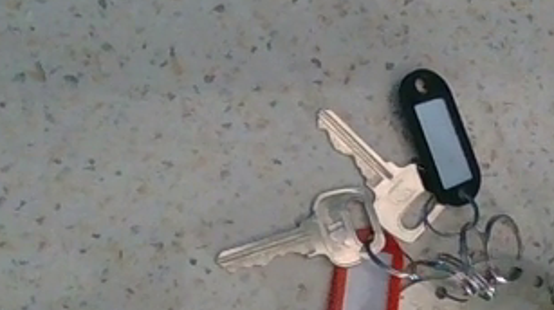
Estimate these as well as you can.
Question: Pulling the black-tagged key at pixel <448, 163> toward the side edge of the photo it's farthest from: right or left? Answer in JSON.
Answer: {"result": "left"}

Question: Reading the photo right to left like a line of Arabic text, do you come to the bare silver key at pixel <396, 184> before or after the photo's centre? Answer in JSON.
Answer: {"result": "before"}

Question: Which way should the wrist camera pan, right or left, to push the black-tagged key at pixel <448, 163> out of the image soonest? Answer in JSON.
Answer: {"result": "left"}

